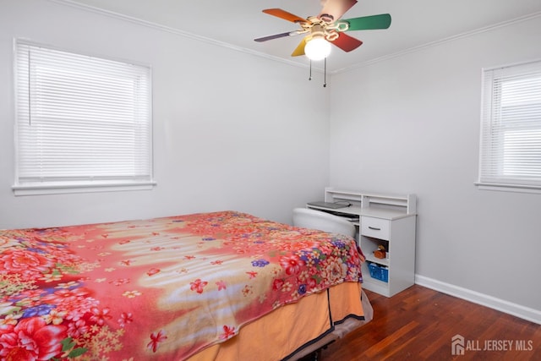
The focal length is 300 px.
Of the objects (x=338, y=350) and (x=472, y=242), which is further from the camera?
(x=472, y=242)

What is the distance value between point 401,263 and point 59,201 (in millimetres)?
3163

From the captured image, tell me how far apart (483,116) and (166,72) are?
2.98 metres

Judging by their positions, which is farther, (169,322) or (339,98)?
(339,98)

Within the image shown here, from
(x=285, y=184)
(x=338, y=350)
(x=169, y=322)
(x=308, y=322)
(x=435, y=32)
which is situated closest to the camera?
(x=169, y=322)

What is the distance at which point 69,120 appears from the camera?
241cm

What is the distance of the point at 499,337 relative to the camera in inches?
89.7

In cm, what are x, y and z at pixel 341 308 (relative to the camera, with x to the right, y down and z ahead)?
(45, 80, 189)

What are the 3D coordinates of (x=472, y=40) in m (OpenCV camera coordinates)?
(1.90, -1.32, 2.85)

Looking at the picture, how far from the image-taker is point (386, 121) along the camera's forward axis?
3.59m

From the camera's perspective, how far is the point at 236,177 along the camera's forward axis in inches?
131

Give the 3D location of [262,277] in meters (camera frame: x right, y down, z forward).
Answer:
(-0.04, 0.48, 1.49)

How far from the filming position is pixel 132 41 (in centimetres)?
264

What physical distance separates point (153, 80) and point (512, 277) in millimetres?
3644

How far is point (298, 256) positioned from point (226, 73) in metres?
2.27

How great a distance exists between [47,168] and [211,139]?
1412 mm

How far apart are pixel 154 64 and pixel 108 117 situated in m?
0.63

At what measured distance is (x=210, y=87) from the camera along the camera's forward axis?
122 inches

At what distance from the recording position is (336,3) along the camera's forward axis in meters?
1.69

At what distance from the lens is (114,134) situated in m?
2.62

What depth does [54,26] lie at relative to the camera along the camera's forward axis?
231cm

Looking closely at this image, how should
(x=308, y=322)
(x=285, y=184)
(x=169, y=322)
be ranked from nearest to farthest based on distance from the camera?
(x=169, y=322)
(x=308, y=322)
(x=285, y=184)

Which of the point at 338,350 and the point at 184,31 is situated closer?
the point at 338,350
